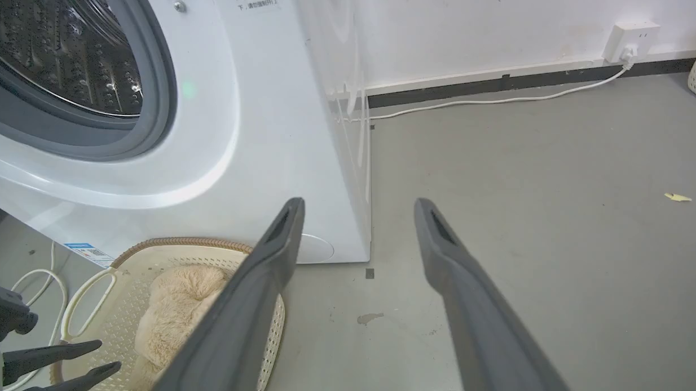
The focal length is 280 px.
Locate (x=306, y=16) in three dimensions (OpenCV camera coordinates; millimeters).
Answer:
(-32, -139, 209)

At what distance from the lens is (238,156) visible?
317mm

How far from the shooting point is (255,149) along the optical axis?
1.006 feet

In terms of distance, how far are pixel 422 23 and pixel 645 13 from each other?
0.550 meters

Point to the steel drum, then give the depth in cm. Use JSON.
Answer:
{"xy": [65, 47], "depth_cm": 40.7}

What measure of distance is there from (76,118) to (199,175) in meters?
0.222

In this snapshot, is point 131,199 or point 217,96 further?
point 131,199

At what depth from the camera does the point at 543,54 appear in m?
0.701

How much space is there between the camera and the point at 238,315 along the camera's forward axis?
64 millimetres

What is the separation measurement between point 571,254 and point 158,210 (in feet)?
2.262

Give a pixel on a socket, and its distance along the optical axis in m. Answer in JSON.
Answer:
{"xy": [631, 37], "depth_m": 0.635}

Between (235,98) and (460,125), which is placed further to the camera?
(460,125)

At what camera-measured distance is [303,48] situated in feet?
0.720

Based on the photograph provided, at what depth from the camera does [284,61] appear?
0.228 metres

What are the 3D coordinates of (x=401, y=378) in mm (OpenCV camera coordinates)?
(80, 277, 417)

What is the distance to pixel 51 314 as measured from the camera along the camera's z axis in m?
0.608

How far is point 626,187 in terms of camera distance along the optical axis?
1.749ft

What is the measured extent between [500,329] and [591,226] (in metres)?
0.610

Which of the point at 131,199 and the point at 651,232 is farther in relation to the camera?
the point at 651,232
